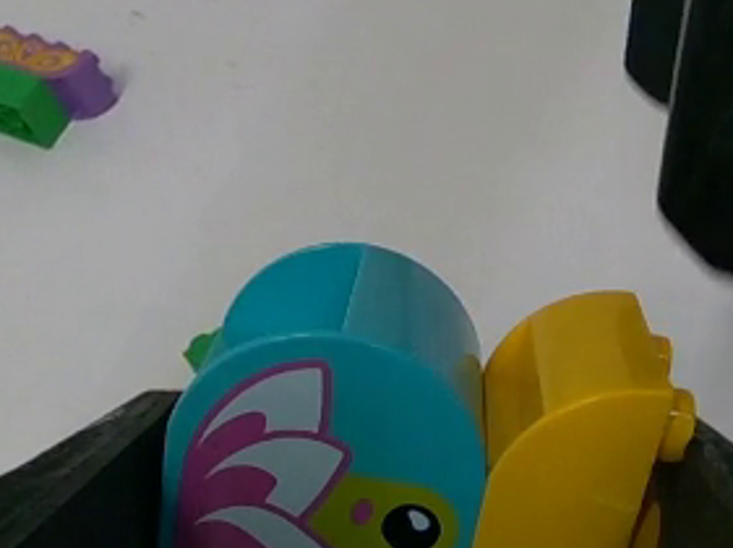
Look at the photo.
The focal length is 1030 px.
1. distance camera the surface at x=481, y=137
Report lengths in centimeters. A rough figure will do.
46 centimeters
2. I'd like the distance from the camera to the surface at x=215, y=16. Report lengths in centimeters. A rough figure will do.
53 centimeters
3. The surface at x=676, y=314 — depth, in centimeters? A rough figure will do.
40 centimeters
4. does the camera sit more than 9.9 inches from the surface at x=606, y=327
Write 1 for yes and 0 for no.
0
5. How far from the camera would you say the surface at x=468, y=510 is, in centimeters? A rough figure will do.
12 centimeters
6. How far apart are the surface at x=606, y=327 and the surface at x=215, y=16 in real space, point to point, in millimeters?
431 millimeters
